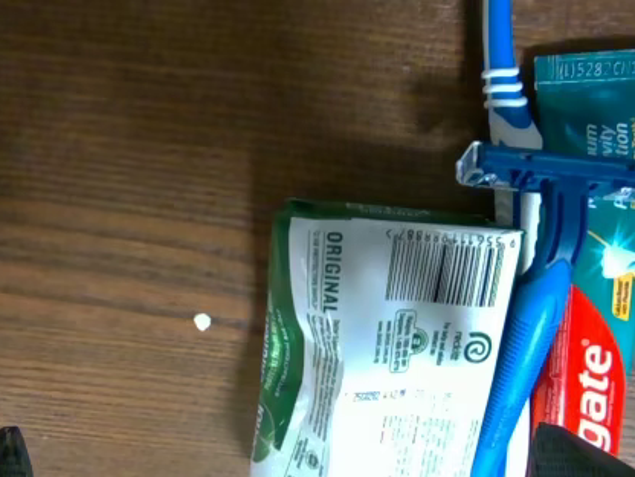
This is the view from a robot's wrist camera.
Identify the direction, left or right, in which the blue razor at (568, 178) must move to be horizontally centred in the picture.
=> left
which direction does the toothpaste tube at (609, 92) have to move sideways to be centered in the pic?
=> left
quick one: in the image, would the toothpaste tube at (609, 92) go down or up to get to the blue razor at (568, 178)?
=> down
